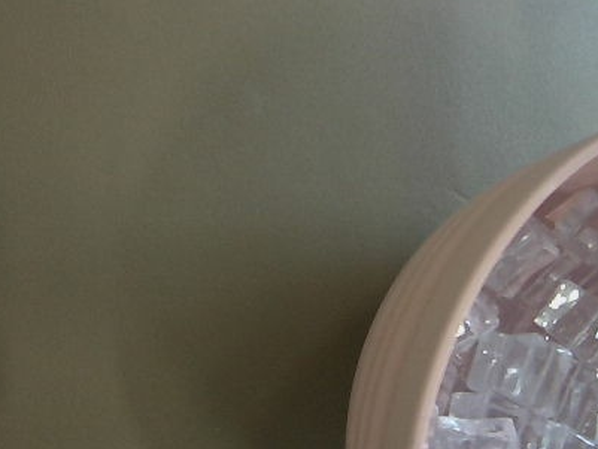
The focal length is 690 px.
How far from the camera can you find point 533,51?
269mm

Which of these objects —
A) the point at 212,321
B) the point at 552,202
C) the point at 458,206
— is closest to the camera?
the point at 552,202

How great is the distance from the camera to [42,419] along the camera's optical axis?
0.728 feet

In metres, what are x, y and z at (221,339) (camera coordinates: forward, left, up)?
(0.237, 0.026, -0.039)

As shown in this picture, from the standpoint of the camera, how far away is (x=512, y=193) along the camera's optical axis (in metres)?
0.17

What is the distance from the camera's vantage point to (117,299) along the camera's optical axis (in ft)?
0.75

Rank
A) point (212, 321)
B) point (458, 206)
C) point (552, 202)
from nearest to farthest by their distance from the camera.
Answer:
point (552, 202) < point (212, 321) < point (458, 206)

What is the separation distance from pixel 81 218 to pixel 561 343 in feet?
0.52

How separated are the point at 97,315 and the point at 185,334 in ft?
0.10

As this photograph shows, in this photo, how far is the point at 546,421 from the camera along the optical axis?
219 millimetres

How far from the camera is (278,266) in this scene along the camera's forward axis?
242 mm

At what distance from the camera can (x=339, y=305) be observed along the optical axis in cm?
24.9

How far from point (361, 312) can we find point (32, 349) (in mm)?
111

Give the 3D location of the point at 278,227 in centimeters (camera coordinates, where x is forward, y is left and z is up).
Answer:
(24.2, 0.7, -0.1)

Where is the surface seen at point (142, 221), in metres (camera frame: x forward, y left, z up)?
(0.229, 0.051, 0.001)

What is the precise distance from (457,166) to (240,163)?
8.3 centimetres

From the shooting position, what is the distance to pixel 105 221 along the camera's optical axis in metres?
0.23

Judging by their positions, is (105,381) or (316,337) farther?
(316,337)

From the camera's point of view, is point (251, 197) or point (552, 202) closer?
point (552, 202)

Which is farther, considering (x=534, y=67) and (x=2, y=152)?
(x=534, y=67)

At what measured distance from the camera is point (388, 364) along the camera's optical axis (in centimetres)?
16.8

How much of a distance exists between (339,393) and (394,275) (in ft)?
0.15

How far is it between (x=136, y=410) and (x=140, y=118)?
9.6cm
